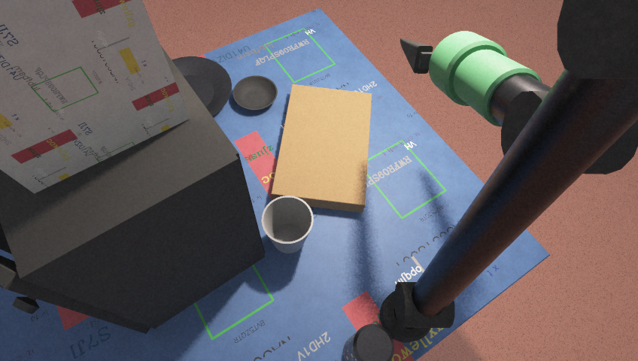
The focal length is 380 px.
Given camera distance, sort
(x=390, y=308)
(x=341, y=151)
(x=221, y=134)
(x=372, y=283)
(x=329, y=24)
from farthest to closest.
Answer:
(x=329, y=24)
(x=341, y=151)
(x=372, y=283)
(x=390, y=308)
(x=221, y=134)

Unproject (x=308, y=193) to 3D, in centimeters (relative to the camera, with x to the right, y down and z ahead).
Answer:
(-2.0, 2.4, 68.8)

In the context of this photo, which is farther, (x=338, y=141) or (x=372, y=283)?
(x=338, y=141)

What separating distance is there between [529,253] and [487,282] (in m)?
0.10

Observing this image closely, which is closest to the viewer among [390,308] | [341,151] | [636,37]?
[636,37]

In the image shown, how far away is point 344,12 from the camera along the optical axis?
7.400 feet

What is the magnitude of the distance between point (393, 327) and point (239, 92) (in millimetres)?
554

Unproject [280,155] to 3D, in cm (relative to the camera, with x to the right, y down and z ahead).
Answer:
(-7.3, -4.8, 72.3)

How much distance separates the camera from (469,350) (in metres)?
1.42

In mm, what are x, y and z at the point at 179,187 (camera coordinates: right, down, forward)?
(-130, 7, 357)

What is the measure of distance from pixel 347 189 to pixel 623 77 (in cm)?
53.0

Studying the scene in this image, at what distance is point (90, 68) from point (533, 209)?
0.34 m

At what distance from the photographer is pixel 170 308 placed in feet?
1.89

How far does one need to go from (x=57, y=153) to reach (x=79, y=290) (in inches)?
5.69

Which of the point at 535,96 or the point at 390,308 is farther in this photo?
the point at 390,308

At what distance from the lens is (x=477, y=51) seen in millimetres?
388

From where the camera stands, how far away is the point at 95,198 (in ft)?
1.14

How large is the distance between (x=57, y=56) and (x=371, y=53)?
1996 mm

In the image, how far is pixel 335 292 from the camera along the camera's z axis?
2.109ft

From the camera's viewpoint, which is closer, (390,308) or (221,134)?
(221,134)

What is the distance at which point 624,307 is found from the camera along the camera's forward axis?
1518 mm

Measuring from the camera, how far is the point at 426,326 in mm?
513

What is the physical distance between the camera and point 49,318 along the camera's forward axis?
604 mm
